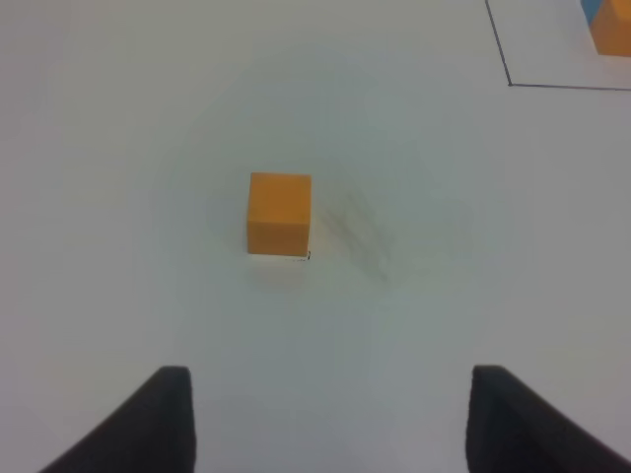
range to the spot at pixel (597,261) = 330 mm
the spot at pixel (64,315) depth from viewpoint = 298 mm
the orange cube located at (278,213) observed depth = 291 mm
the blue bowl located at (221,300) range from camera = no blue bowl in this image
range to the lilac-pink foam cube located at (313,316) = not visible
